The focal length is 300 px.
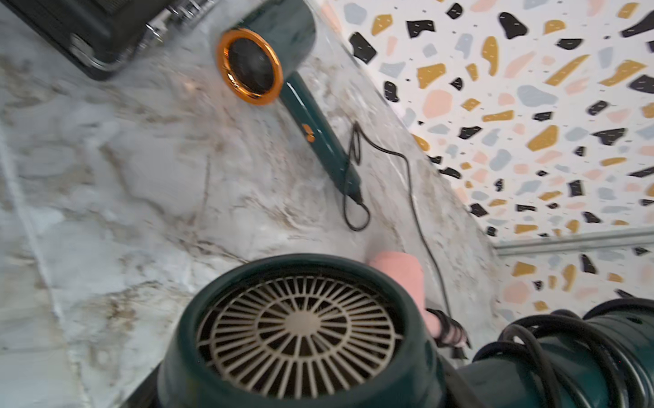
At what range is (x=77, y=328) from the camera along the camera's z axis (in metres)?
0.20

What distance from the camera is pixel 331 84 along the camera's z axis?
1.501ft

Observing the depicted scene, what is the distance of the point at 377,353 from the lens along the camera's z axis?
7.3 centimetres

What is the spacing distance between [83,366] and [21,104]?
0.18 meters

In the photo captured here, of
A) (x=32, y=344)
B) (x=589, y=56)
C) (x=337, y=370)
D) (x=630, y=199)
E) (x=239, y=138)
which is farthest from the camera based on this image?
(x=630, y=199)

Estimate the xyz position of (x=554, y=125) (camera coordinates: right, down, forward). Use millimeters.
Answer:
(395, -130, 566)

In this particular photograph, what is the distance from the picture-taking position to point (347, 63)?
0.49 m

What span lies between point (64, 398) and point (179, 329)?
0.685 ft

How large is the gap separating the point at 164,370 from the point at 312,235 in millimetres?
314

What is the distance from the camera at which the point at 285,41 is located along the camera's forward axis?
30.5 centimetres

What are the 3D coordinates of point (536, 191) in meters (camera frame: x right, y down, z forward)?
(0.450, -0.026, 0.701)

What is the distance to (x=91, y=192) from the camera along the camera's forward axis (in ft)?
0.72

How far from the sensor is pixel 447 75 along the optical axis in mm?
535

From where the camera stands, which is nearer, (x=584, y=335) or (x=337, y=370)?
(x=337, y=370)

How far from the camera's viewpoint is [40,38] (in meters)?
0.21

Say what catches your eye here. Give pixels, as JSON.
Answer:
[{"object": "cord", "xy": [556, 367]}]

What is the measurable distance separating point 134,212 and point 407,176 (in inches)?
17.98

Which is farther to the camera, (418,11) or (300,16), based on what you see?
(418,11)
